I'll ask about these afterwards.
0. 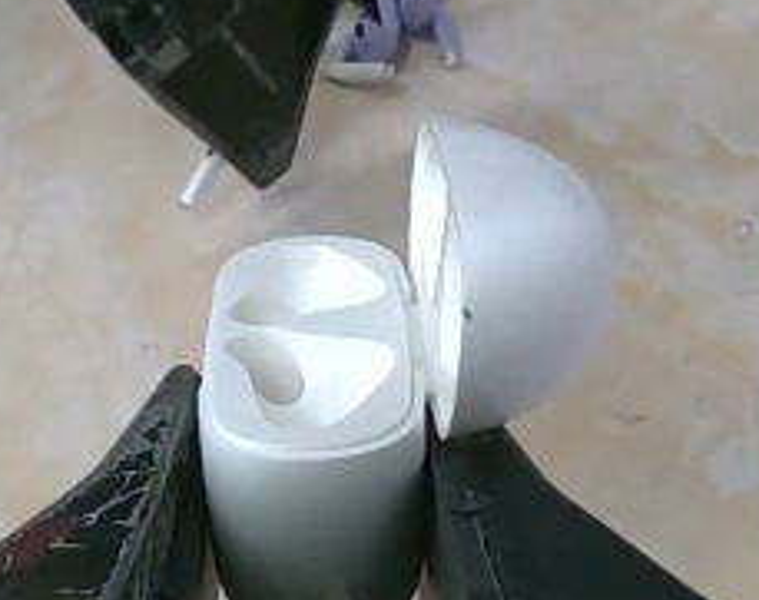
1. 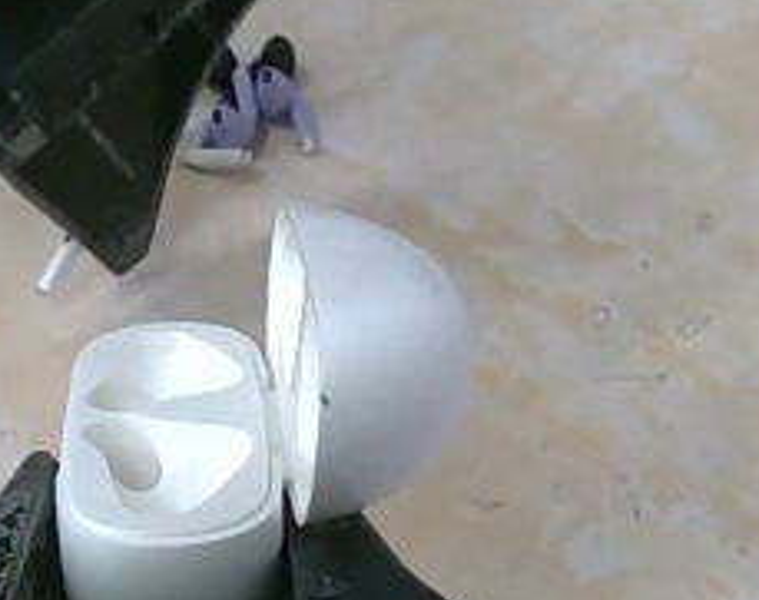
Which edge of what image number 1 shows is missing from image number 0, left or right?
right
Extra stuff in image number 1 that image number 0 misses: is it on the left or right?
right
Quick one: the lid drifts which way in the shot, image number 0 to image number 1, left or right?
left
